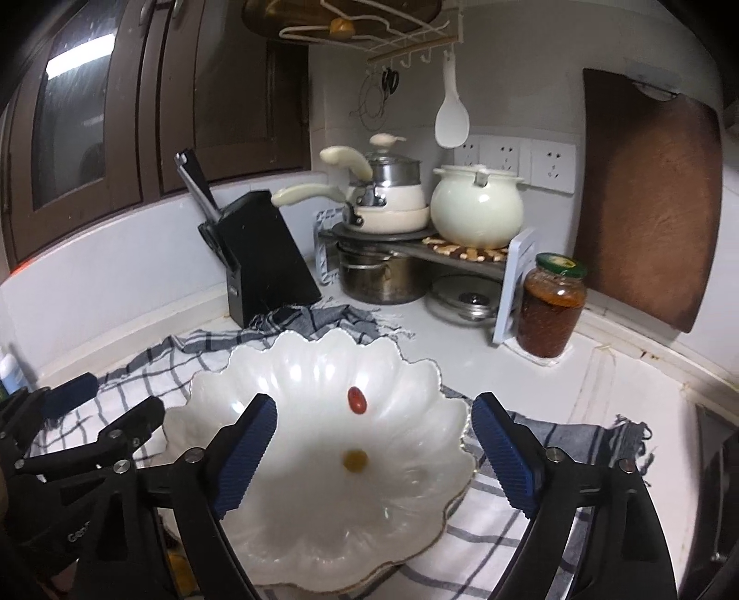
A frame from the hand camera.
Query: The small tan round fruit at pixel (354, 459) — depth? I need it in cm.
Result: 25.7 cm
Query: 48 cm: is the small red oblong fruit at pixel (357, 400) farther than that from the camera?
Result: no
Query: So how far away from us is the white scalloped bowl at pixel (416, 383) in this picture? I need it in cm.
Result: 28.8 cm
